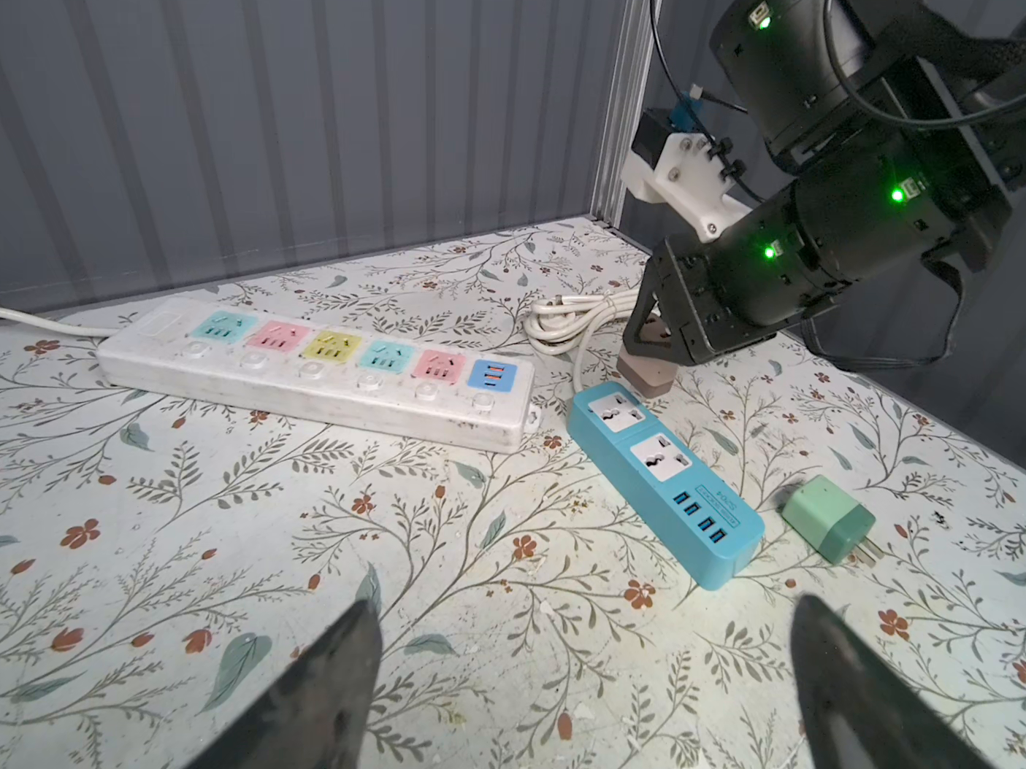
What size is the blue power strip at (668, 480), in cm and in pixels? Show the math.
True size ≈ 16.0 cm
Edge pixels: (589, 389), (743, 567)
Apparent size = √((743 - 589)² + (567 - 389)²) = 235 px
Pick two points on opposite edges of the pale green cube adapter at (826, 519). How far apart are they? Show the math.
True size ≈ 4.4 cm
Edge pixels: (807, 541), (848, 494)
Apparent size = √((848 - 807)² + (541 - 494)²) = 62 px
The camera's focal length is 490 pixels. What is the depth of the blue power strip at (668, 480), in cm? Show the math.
Depth = focal length × true size / apparent size = 490 × 16.0 / 235 = 33.4 cm
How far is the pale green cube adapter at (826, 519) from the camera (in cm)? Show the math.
Depth = focal length × true size / apparent size = 490 × 4.4 / 62 = 34.8 cm
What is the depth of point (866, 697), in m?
0.069
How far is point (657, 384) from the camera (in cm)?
35.0
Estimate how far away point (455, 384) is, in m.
0.374
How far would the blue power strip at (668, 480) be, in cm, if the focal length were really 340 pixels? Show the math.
Depth = focal length × true size / apparent size = 340 × 16.0 / 235 = 23.1 cm
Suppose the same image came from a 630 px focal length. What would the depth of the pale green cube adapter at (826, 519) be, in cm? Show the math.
Depth = focal length × true size / apparent size = 630 × 4.4 / 62 = 44.7 cm
